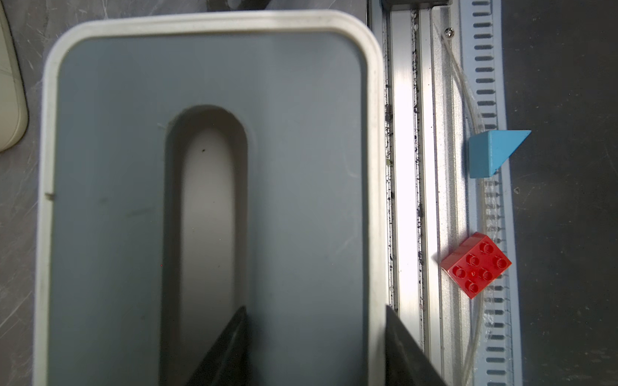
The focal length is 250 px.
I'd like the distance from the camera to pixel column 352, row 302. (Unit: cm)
8.1 cm from the camera.
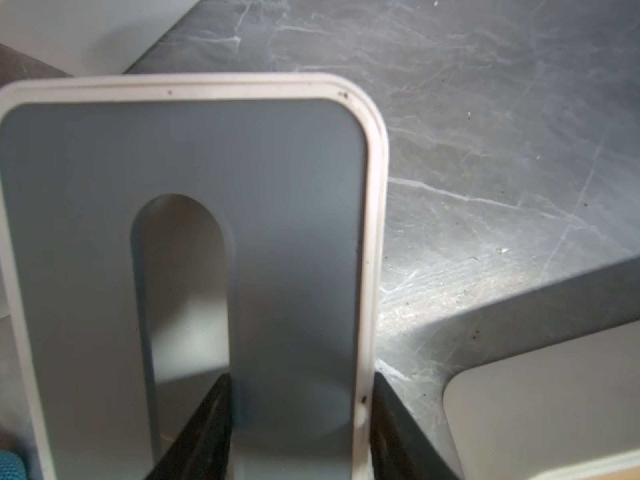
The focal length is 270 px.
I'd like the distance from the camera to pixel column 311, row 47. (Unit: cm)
13.7 cm from the camera.
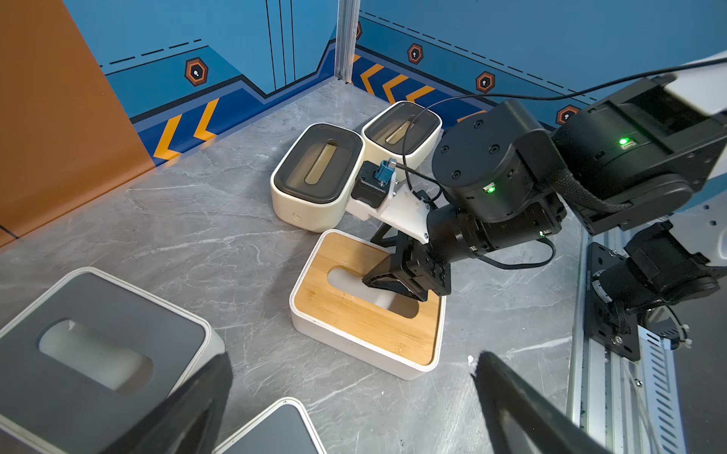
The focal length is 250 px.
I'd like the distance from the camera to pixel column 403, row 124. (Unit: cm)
54.9 cm from the camera.
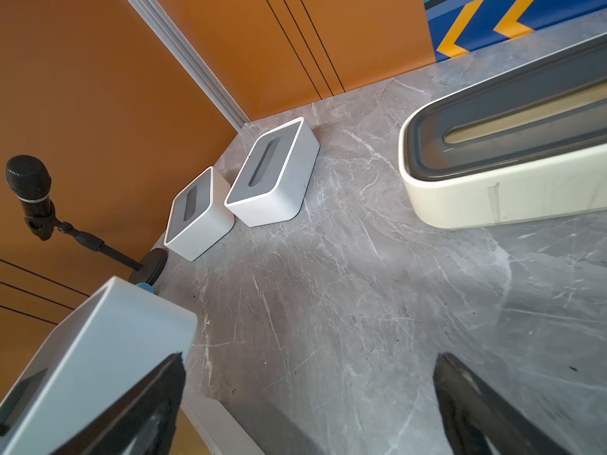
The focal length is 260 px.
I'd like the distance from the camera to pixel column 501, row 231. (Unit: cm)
22.8 cm from the camera.
